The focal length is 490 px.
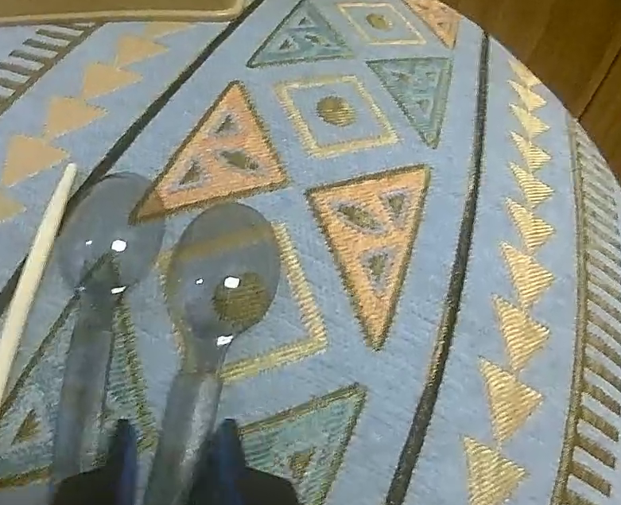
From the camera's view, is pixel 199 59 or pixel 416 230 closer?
pixel 416 230

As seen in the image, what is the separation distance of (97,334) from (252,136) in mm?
99

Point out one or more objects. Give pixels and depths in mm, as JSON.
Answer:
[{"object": "long chopstick", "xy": [4, 345], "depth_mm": 118}]

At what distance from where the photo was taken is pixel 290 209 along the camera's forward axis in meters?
0.17

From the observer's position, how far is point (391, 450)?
13.3 centimetres

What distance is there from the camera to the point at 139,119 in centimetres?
18.1

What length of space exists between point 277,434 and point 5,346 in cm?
8.3

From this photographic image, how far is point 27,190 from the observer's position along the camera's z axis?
0.15 meters

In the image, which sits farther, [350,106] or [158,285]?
[350,106]

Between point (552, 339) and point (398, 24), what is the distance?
199 millimetres

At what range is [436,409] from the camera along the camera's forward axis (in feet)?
0.47

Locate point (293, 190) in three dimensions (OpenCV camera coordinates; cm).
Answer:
(-0.6, -2.2, 17.7)

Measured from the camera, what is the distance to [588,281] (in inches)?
7.64

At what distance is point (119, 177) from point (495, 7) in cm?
43.5

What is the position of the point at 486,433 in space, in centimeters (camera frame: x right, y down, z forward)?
(6.0, 5.5, 14.4)

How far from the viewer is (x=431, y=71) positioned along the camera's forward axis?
9.77 inches

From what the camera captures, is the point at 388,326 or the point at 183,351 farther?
the point at 388,326

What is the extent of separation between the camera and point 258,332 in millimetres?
143
